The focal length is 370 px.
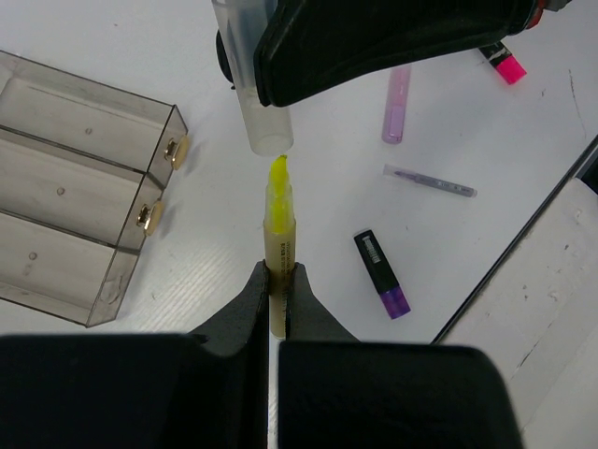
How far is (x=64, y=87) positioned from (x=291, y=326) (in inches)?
19.32

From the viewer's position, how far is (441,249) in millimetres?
447

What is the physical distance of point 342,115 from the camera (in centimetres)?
46.3

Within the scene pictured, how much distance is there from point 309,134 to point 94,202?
0.267 meters

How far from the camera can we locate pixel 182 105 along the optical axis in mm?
448

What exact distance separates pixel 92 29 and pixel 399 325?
0.524 m

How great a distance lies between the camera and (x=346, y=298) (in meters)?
0.429

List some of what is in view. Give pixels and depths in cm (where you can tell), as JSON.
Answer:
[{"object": "clear cap", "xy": [263, 123]}, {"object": "yellow highlighter", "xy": [277, 228], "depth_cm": 11.8}, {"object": "bins", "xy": [65, 118], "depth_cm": 43.3}]

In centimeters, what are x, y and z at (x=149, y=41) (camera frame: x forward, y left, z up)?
(45.6, 18.7, 23.3)

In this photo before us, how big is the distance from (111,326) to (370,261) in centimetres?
30.1

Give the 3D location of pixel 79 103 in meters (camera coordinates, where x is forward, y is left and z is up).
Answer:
(0.437, 0.263, 0.149)

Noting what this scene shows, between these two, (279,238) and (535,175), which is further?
(535,175)

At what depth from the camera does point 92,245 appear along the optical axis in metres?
0.412

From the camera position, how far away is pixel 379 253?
428 millimetres

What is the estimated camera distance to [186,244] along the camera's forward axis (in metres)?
0.424

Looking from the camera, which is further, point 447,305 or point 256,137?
point 447,305

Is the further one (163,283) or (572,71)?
(572,71)

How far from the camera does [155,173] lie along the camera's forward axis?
386 mm
